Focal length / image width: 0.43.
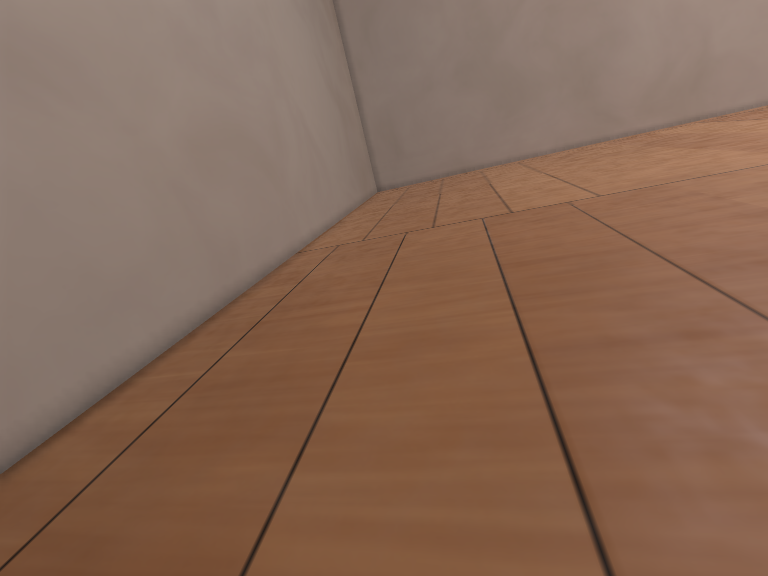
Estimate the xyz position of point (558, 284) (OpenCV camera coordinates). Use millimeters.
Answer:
(253, -5, 500)

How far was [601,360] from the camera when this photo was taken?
334 millimetres

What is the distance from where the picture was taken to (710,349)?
0.315 metres

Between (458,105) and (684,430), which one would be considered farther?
(458,105)

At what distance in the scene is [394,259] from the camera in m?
0.805

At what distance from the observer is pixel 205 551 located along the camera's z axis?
0.248 m

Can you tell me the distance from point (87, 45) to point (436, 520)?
0.818 metres

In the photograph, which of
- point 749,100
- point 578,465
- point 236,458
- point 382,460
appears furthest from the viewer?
point 749,100

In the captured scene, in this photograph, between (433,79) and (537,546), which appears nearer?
(537,546)

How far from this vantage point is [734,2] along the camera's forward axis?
167.0 centimetres

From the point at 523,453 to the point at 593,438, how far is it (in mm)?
53

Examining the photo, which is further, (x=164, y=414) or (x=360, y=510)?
(x=164, y=414)

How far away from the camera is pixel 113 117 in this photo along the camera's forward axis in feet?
1.912

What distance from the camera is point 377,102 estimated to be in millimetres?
2122

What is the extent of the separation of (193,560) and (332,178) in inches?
58.06

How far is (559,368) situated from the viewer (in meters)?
0.338

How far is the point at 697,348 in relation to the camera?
0.319m

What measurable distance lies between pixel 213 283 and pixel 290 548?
62.8cm

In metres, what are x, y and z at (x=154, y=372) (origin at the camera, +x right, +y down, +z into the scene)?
(-0.361, 0.133, 0.543)

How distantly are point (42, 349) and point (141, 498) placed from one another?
0.282m

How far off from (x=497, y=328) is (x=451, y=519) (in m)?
0.246

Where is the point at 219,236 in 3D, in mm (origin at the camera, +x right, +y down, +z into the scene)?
(-376, -118, 790)

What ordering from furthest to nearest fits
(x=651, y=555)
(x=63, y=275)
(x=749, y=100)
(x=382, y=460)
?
(x=749, y=100) → (x=63, y=275) → (x=382, y=460) → (x=651, y=555)
